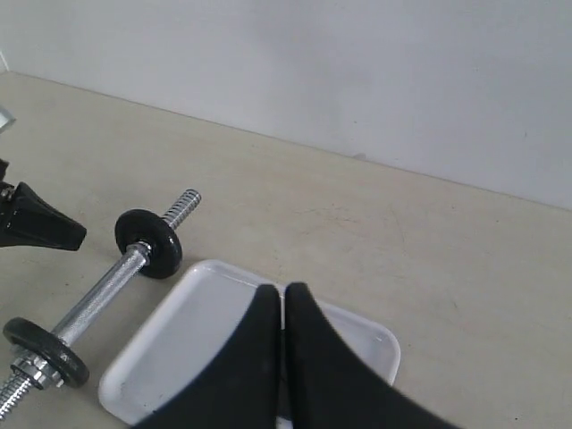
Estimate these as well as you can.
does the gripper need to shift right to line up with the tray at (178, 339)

Nope

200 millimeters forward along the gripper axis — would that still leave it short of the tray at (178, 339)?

Yep

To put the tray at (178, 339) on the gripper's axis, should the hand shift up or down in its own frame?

Down

